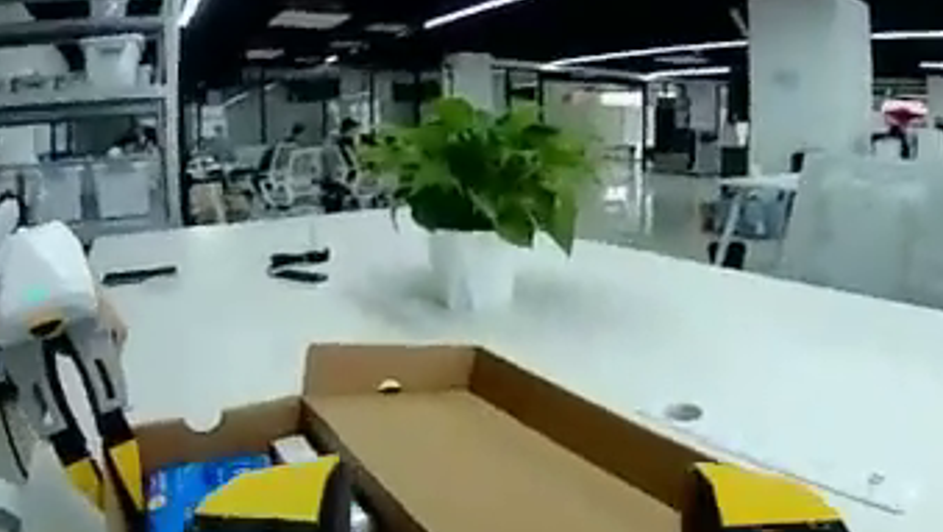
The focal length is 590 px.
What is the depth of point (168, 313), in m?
0.843
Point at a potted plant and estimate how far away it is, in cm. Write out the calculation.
Pixel: (485, 179)
Opposite edges: (424, 227), (582, 140)
Apparent span = √((582 − 424)² + (227 − 140)²) = 180 px
Actual span ≈ 27.6 cm
Depth = focal length × actual span ÷ apparent span = 590 × 27.6 ÷ 180 = 90.5 cm
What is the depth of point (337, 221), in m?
1.870
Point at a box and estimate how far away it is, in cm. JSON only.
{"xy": [521, 502], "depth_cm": 29.6}
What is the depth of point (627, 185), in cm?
520.2
